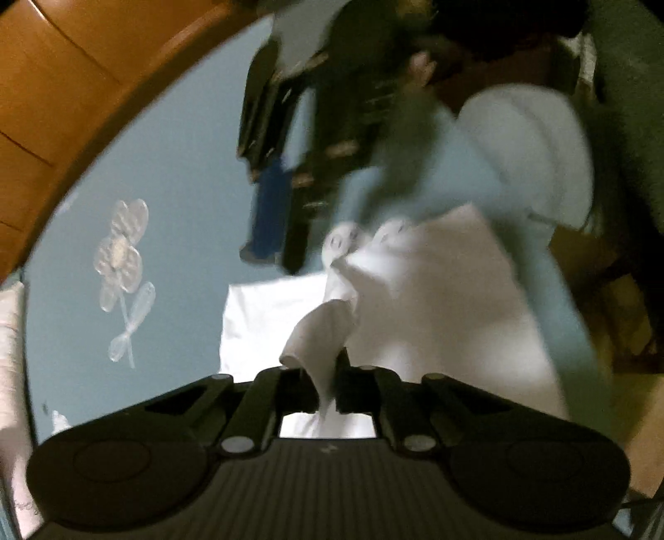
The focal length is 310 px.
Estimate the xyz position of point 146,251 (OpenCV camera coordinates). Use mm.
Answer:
(-227, -36, 341)

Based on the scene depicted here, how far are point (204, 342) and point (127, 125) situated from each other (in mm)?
529

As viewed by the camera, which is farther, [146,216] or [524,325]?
[146,216]

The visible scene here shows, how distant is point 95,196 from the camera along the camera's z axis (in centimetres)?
45.2

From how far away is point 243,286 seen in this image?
26.1cm

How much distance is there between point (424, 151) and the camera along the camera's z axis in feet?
0.779

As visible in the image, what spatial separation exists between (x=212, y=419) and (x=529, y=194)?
0.249m

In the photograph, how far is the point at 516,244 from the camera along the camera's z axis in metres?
0.197

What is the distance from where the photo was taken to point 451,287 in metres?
0.202

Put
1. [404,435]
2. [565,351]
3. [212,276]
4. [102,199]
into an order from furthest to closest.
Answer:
[102,199] → [212,276] → [565,351] → [404,435]

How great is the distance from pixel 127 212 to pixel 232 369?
0.310 meters

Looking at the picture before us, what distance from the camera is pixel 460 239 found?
0.207 m

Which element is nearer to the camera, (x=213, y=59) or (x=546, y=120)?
(x=546, y=120)

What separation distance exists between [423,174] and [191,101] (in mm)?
382

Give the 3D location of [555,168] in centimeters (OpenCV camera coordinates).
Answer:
(18.6, -9.2, 19.0)

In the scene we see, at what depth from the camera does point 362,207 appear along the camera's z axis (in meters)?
0.246

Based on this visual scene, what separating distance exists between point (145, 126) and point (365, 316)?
51.4cm

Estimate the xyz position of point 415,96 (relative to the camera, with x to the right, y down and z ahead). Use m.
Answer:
(0.084, -0.176, 0.251)

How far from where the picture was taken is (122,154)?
1.451ft

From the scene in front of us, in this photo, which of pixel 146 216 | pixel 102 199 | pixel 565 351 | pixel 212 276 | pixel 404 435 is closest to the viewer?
pixel 404 435

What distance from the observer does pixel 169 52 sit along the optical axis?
39.5cm

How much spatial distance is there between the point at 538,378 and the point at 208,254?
307 millimetres

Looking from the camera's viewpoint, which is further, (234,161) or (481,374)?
(234,161)
